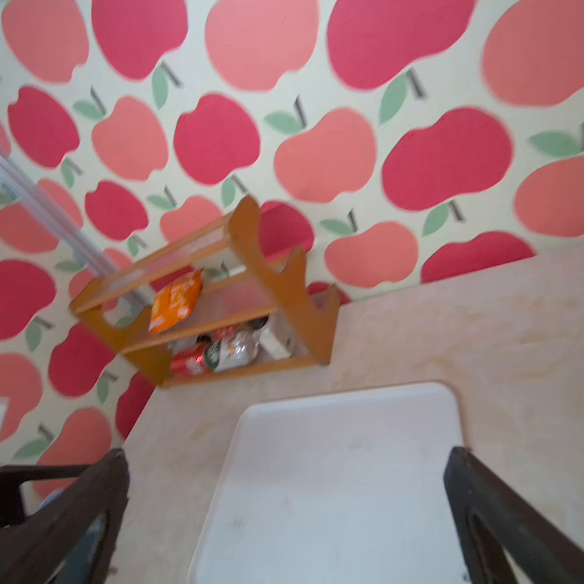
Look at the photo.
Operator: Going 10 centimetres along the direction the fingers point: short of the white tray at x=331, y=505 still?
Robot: Yes
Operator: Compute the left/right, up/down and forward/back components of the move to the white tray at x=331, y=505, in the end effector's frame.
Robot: Right 2.5 inches, down 13.7 inches, forward 7.9 inches
